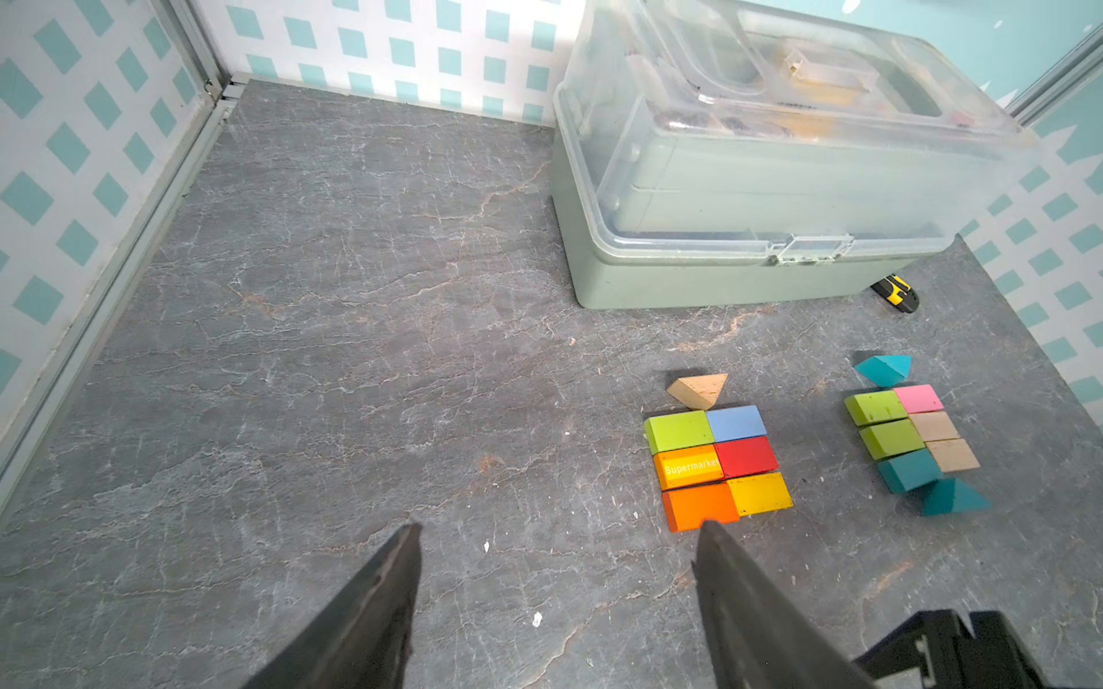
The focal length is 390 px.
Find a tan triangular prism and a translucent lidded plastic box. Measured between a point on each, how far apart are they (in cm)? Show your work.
Tan triangular prism: at (698, 389), depth ≈ 37.1 cm
Translucent lidded plastic box: at (776, 180), depth ≈ 31.3 cm
Gap across the image ≈ 17.3 cm
Depth gap = 37.1 − 31.3 = 5.8 cm
Total distance = √(gap across the image² + depth gap²) = √(17.3² + 5.8²) = 18.2 cm
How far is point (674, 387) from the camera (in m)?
0.383
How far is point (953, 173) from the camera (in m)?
0.349
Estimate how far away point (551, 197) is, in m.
0.494
